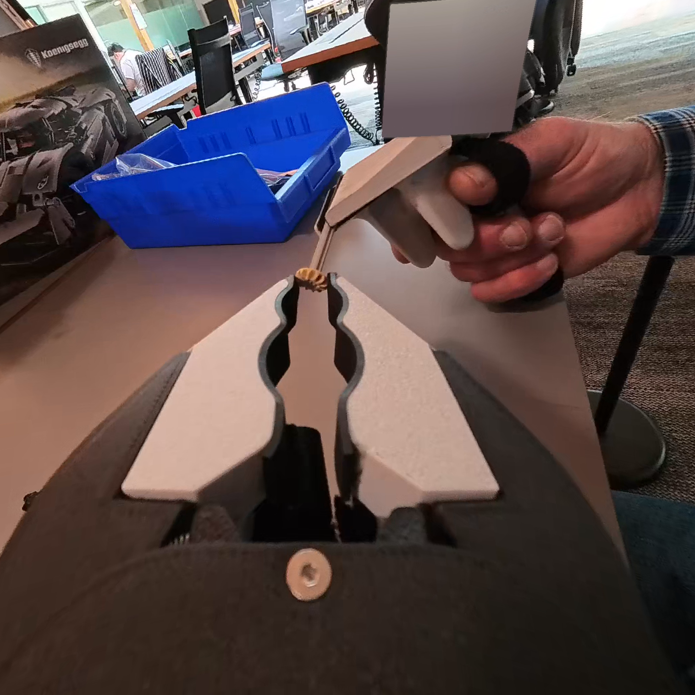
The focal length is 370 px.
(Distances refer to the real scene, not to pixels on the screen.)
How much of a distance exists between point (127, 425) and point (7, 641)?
0.034 meters

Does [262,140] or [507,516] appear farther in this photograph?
[262,140]

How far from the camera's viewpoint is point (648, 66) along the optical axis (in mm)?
2345

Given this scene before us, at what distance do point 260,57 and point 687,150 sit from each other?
4001mm

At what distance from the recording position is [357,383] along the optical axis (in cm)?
8.6

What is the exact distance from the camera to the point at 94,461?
66mm

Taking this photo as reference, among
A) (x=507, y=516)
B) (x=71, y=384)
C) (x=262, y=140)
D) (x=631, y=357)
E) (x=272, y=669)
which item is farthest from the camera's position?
(x=631, y=357)

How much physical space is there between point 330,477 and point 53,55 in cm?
63.6

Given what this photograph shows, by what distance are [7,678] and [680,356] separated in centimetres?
134.0

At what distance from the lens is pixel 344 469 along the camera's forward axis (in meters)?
0.077

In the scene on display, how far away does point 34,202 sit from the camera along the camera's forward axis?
1.505ft

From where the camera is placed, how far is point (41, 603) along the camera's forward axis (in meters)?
0.049

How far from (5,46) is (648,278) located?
0.947 meters

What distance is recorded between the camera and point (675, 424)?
94.2 centimetres

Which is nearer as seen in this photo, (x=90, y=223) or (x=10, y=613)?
(x=10, y=613)

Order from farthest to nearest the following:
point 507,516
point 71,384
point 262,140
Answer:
point 262,140 > point 71,384 > point 507,516

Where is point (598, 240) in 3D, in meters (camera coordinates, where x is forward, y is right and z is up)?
(0.215, 0.137, 0.061)

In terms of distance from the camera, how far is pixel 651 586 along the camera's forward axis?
0.253 meters

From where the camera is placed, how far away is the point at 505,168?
0.163 meters

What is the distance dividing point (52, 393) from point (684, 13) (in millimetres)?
4558

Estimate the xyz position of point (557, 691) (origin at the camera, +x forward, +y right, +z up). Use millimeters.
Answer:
(46, 22, -37)

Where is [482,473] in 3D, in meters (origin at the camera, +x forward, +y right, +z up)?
(0.071, 0.023, -0.022)

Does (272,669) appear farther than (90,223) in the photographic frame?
No
